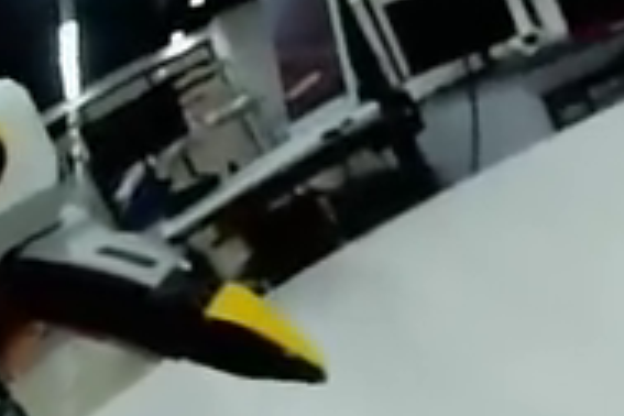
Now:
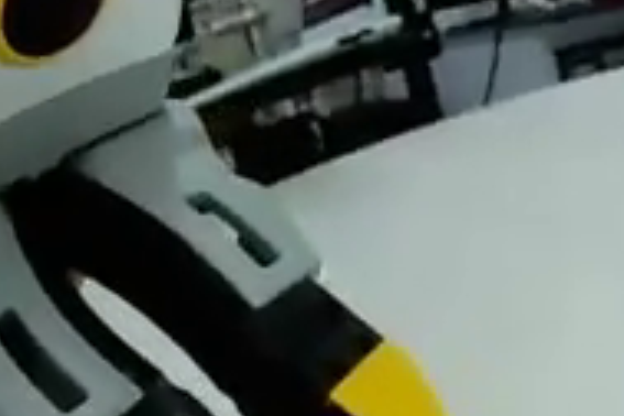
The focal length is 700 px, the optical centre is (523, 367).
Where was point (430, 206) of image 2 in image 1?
[428, 289]
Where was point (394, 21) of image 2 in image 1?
[370, 108]
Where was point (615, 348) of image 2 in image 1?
[598, 412]
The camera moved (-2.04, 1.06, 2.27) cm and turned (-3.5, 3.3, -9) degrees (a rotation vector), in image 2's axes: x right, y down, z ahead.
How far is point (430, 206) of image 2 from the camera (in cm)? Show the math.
Match in image 1: (428, 289)
Lens distortion: small
Corrected for the turn = (428, 289) rotated by (3.5, -3.3, 9) degrees = (403, 227)
Disparity in x = 403 - 430 = -27 px
Pixels from centre = 403 - 523 = -120 px
Depth = (focal length * move right - pixels from centre * move ahead) / disparity = (700 * (-2.04) - (-120) * 2.27) / (-27) = (-1428 - (-272.4)) / (-27) = -1155.6 / (-27) = 42.8 cm
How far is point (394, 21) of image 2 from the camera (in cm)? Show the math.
Match in image 1: (370, 108)
Lens distortion: too large to triangulate
Depth: about 64.1 cm
